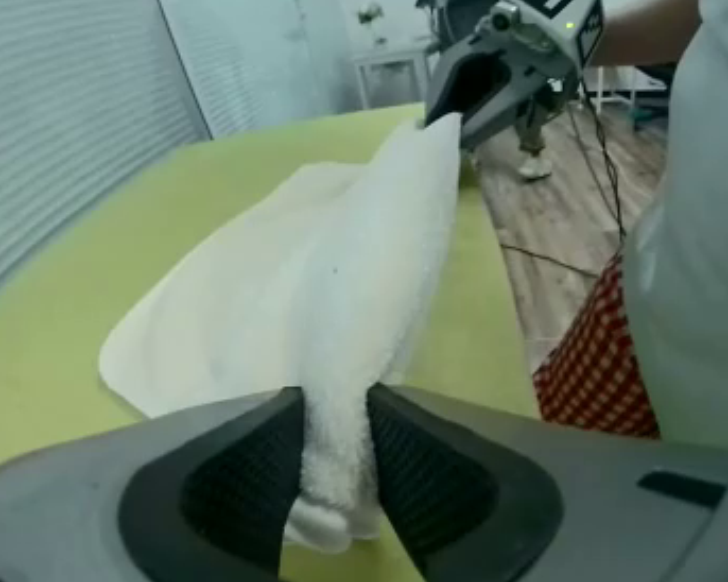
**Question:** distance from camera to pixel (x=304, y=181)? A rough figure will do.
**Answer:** I'd say 324 mm.

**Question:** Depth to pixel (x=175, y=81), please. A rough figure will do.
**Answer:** Depth: 590 mm.

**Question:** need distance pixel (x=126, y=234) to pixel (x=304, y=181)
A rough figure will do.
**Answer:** Roughly 240 mm in a straight line.

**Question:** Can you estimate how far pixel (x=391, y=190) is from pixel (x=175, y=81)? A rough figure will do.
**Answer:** About 780 mm.

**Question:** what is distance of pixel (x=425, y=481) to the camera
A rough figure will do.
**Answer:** 89 mm or so.

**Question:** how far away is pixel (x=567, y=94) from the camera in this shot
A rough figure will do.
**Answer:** Approximately 240 mm.

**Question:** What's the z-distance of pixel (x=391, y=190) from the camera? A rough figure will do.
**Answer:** Estimated at 161 mm.

